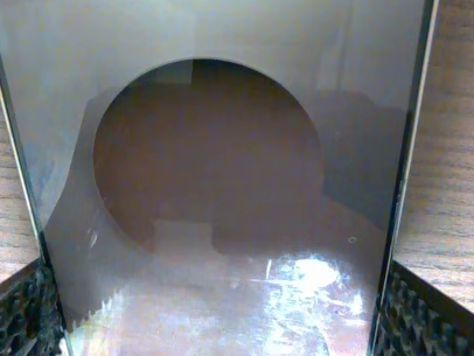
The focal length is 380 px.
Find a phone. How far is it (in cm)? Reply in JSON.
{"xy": [209, 57], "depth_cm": 6.8}
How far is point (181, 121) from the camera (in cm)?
7.2
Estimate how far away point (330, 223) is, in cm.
8.0
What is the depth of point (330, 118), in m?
0.072
